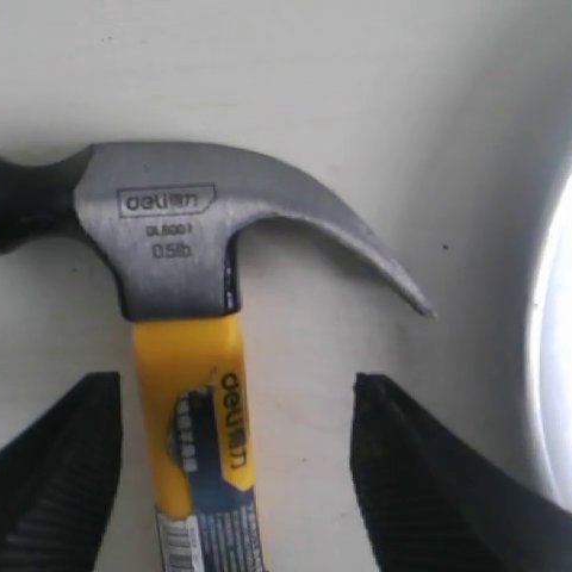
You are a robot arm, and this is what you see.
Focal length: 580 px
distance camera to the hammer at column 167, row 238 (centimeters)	11.4
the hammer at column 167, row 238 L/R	left
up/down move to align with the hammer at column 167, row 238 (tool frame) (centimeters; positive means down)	-3.6
